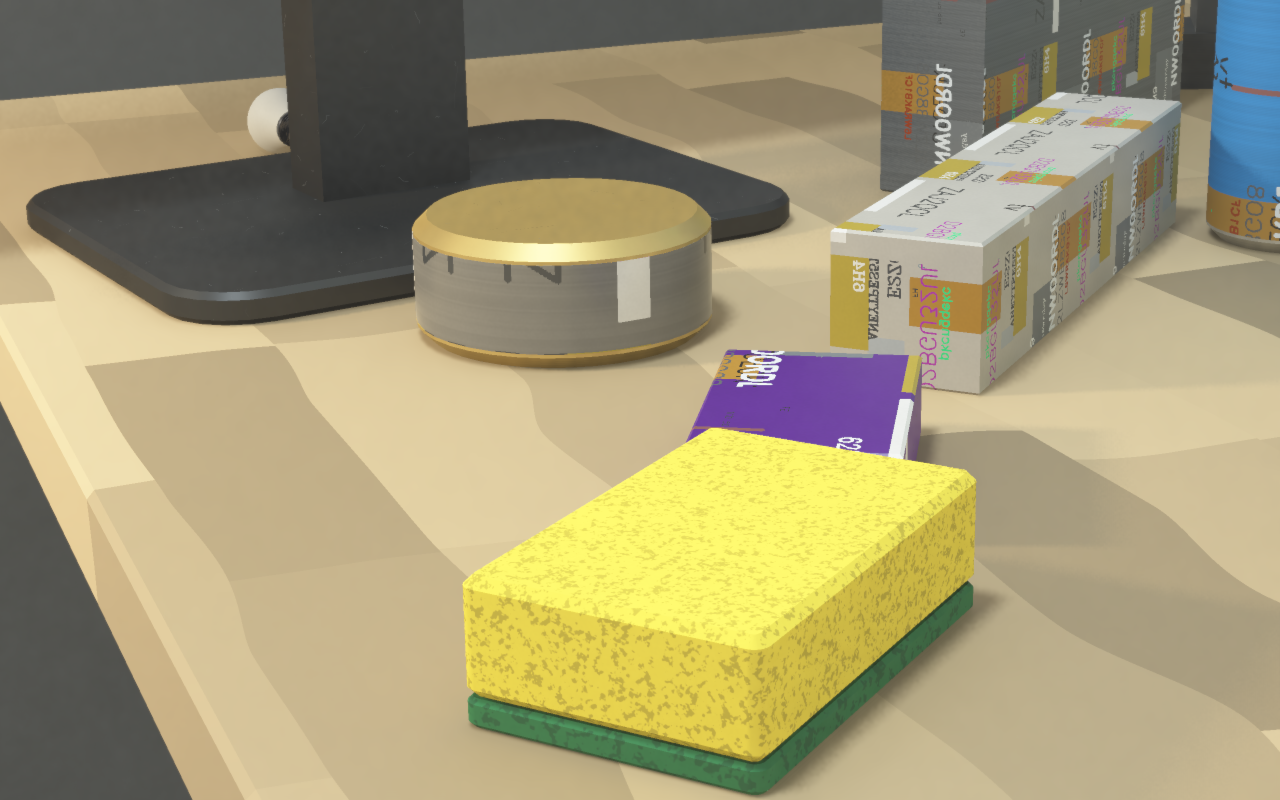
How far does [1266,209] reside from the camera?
2.508 feet

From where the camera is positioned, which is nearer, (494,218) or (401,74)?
(494,218)

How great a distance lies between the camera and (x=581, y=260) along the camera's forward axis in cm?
65.8

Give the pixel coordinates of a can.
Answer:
(563, 272)

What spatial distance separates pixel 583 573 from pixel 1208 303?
32.7 cm

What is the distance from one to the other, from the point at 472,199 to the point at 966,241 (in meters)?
0.155

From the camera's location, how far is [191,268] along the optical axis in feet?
2.423

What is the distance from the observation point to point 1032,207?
26.16 inches

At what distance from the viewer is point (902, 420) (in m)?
0.559

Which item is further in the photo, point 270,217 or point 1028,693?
point 270,217

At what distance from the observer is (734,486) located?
49.3cm

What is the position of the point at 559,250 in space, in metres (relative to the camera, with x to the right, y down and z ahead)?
(-0.022, -0.040, 0.659)

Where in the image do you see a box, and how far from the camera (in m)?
(1005,237), 0.644 m

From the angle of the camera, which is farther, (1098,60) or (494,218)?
(1098,60)

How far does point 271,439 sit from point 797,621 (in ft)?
0.733

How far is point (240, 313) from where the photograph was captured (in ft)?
2.339

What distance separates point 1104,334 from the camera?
2.269 ft

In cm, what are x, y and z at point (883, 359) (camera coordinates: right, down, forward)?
(6.0, -1.0, 60.3)

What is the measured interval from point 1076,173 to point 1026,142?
0.139 ft
